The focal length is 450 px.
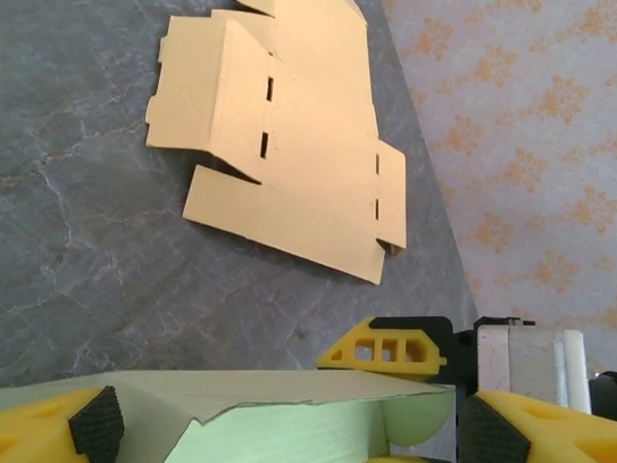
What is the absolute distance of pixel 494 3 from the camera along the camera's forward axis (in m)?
0.57

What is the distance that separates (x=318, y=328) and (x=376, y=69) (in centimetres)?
33.7

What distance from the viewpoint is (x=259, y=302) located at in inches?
12.21

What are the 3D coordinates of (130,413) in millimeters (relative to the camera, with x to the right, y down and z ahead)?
(-40, 41, 97)

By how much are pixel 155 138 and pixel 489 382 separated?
0.22m

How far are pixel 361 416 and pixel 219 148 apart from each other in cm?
17.1

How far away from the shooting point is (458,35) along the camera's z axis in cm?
60.7

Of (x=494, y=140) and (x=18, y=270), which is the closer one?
(x=18, y=270)

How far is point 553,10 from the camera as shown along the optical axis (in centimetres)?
54.1

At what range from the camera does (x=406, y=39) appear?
648 millimetres

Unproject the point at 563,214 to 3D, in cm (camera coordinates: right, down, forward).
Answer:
(31.6, -2.1, 56.9)

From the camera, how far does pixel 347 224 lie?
1.225 ft

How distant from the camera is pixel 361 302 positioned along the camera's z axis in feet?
1.34

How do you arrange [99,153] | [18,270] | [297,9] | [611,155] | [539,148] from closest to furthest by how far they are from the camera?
1. [18,270]
2. [99,153]
3. [297,9]
4. [611,155]
5. [539,148]

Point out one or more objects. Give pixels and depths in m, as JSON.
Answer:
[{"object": "green box", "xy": [268, 426], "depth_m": 0.141}]

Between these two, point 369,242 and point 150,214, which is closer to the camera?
point 150,214

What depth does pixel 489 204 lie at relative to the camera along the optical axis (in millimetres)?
618

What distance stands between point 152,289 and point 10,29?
0.496 ft
